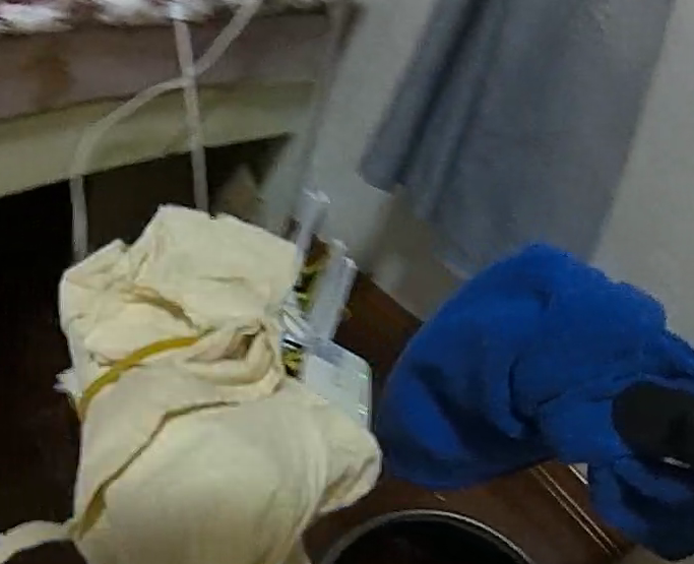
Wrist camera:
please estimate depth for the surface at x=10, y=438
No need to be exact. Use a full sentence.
Judging by eye, the surface at x=10, y=438 is 67 centimetres from the camera.
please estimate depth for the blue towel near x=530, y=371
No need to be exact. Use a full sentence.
Judging by eye, the blue towel near x=530, y=371 is 19 centimetres from the camera.
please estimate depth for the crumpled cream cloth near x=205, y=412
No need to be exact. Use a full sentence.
Judging by eye, the crumpled cream cloth near x=205, y=412 is 11 centimetres from the camera.
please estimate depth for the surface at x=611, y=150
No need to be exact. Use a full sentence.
Judging by eye, the surface at x=611, y=150 is 56 centimetres from the camera.
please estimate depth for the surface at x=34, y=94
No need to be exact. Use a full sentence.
Judging by eye, the surface at x=34, y=94 is 58 centimetres from the camera.
